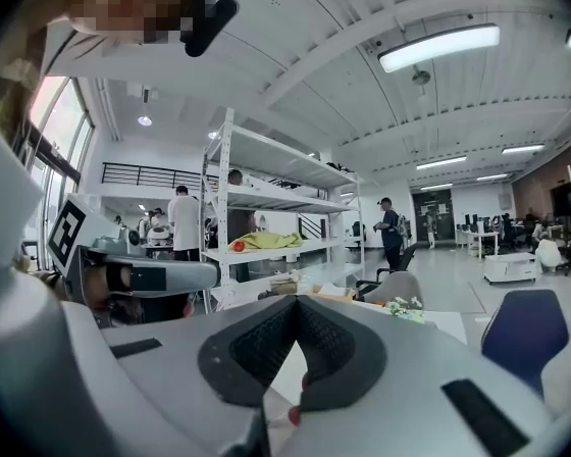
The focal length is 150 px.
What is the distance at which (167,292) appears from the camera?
0.101 meters

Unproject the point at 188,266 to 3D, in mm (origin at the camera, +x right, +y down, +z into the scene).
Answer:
(-79, 31, 113)

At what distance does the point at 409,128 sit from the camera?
1924mm

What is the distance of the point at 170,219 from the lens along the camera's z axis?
1.699m

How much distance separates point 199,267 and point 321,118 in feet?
9.331

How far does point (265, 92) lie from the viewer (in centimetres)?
156.6

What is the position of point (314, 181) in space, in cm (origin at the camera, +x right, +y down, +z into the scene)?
(42.0, -68.9, 214.9)

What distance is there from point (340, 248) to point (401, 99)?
2546 mm

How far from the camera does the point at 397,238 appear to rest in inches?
103.36

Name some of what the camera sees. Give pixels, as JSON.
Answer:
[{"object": "flower", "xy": [407, 311]}]

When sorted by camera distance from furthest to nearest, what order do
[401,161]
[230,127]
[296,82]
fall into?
[401,161], [296,82], [230,127]

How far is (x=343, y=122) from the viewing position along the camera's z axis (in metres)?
2.248

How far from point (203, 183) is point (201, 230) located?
1.425 feet

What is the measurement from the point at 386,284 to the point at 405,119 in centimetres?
276.8

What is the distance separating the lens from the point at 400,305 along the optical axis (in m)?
0.338

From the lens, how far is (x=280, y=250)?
3.788ft

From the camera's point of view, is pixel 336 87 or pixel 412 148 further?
pixel 412 148

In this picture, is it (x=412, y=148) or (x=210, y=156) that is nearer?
(x=210, y=156)
